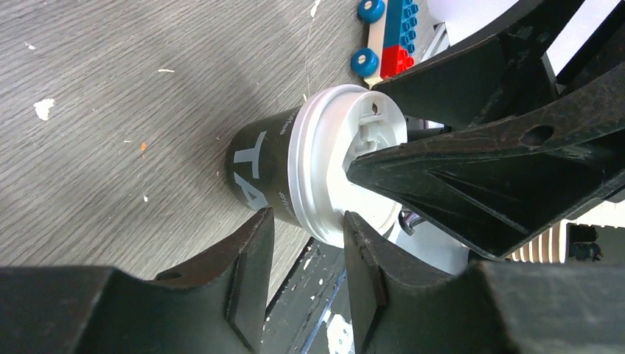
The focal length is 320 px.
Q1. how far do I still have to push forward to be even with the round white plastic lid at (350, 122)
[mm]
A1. 31 millimeters.

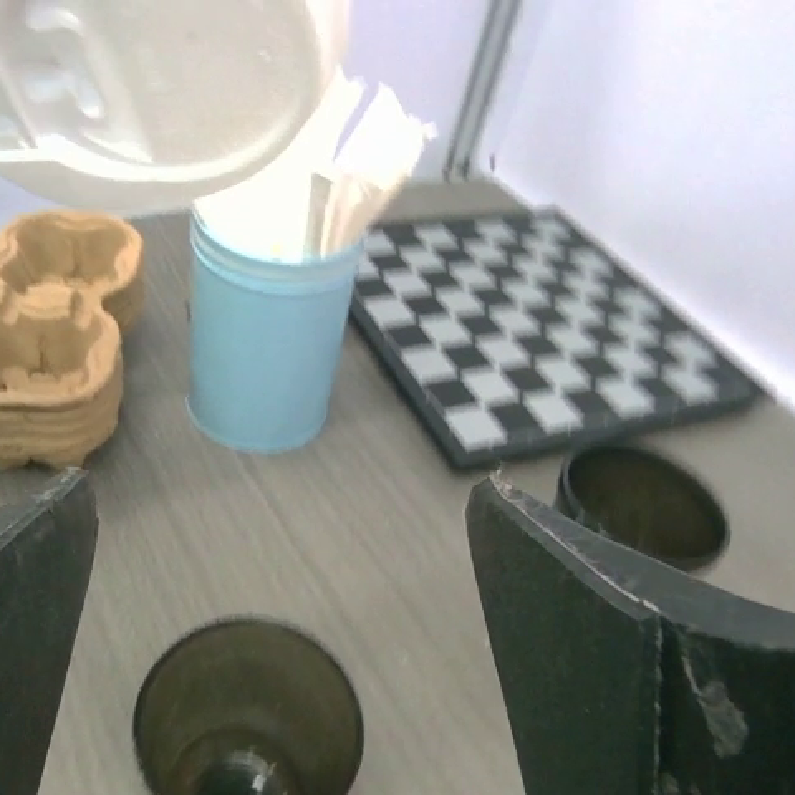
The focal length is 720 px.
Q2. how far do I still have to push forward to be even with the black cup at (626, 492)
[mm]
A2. 150 millimeters.

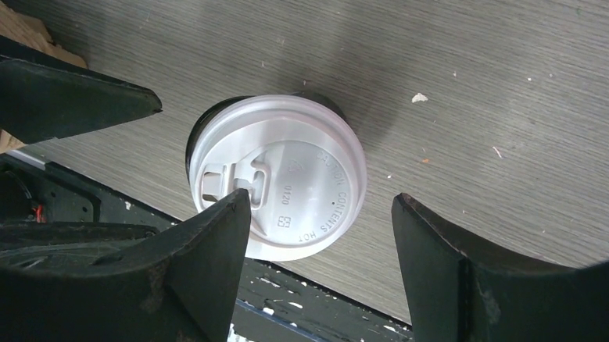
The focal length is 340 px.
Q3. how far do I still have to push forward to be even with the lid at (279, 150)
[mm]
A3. 20 millimeters.

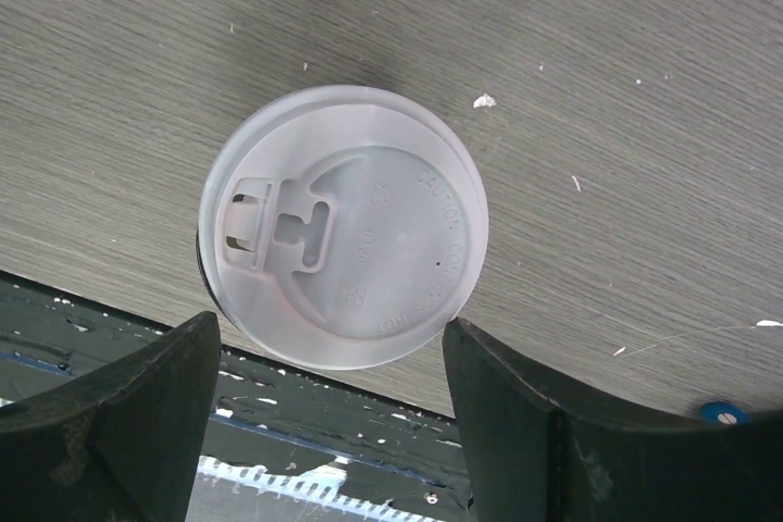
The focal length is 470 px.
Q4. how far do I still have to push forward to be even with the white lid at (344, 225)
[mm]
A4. 10 millimeters.

